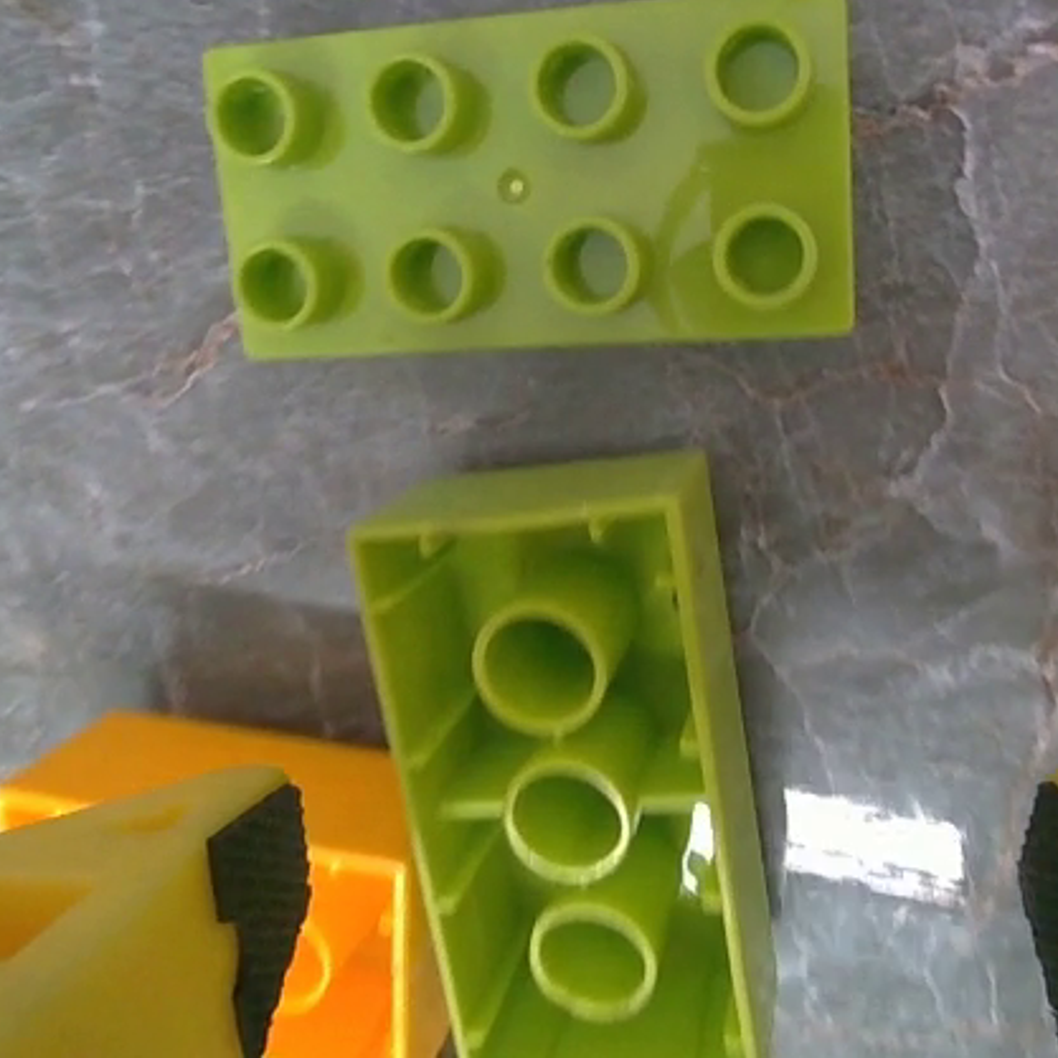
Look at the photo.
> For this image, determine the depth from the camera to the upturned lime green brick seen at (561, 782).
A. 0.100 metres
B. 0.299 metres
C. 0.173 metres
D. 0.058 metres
A
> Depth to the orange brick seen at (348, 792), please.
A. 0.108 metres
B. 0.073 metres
A
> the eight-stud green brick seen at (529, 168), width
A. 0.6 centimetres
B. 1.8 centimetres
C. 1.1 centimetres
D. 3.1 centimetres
D
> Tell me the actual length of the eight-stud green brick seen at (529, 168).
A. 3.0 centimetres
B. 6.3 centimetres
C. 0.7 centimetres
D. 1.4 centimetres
B
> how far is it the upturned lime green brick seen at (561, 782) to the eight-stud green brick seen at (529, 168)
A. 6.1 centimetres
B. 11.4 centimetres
A
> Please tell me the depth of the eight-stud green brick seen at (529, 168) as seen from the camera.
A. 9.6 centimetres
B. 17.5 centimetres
A
